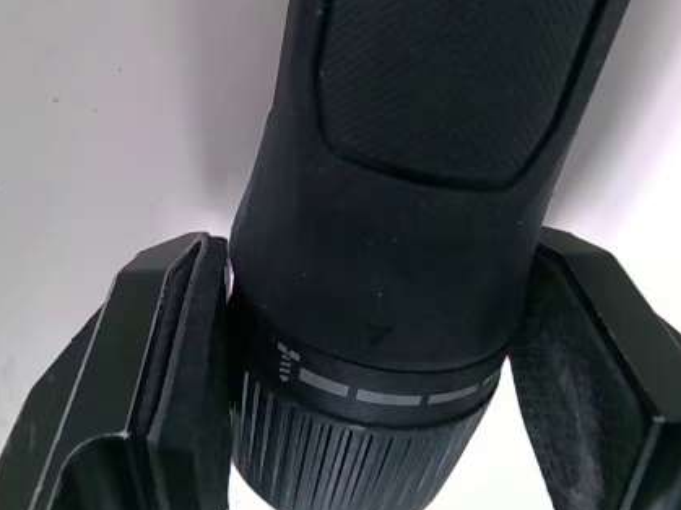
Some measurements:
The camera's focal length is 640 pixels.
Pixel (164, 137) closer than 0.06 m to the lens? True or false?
false
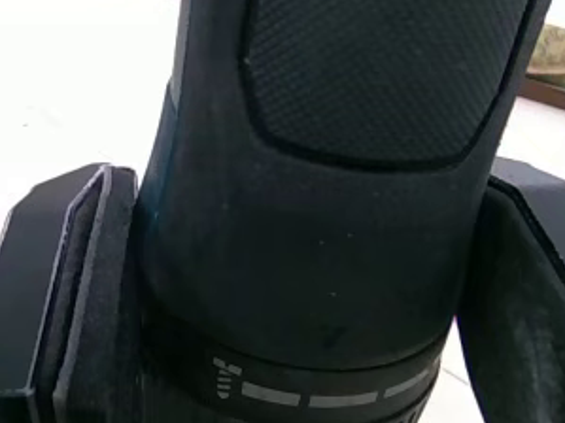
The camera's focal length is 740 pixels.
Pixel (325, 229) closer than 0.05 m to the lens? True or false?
false
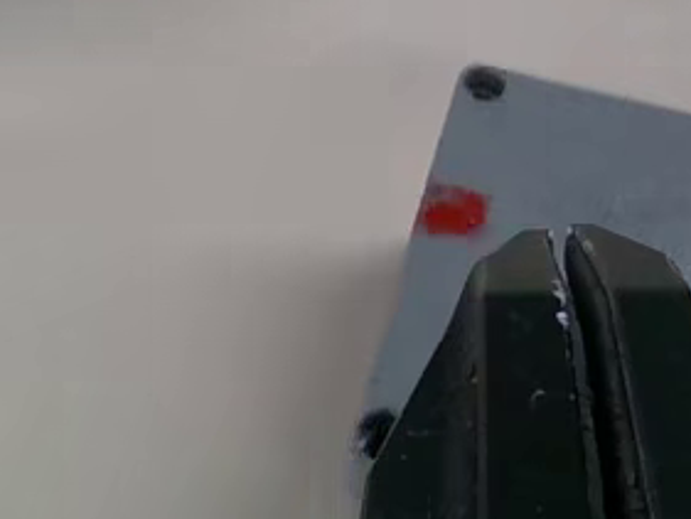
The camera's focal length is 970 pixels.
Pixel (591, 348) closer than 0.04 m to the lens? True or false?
false
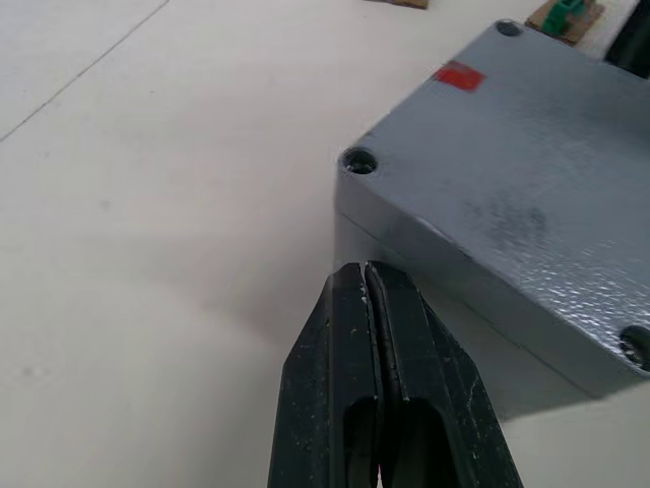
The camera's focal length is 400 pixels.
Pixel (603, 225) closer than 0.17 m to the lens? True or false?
true
